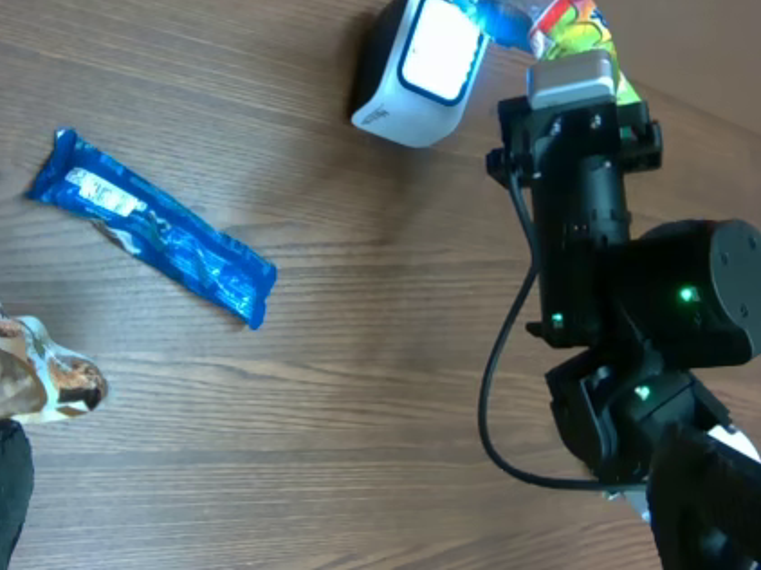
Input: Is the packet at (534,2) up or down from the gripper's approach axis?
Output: up
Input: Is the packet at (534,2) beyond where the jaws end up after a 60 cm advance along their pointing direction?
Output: no
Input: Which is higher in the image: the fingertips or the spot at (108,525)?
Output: the fingertips
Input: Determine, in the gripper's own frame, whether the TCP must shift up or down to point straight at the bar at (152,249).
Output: down
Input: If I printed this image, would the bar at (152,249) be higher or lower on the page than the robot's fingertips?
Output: higher
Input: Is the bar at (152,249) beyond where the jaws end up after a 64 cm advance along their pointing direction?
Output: no
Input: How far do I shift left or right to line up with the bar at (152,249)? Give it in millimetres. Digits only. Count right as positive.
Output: -132
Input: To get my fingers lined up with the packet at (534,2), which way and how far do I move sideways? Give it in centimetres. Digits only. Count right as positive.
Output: 12.7
